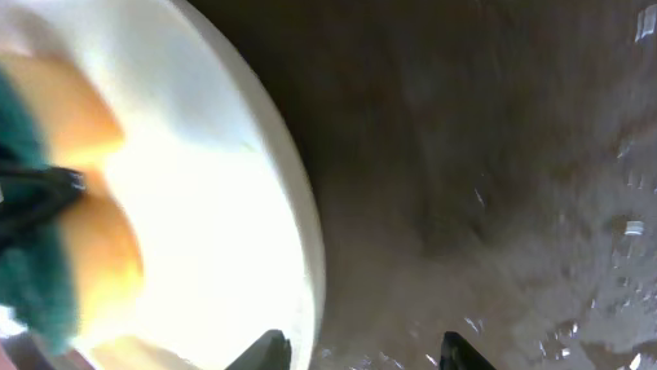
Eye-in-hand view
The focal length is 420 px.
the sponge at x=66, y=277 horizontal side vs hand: Left.
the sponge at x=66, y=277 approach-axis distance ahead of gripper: 63 millimetres.
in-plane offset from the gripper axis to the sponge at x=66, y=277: 116 millimetres to the left, then 26 millimetres down.
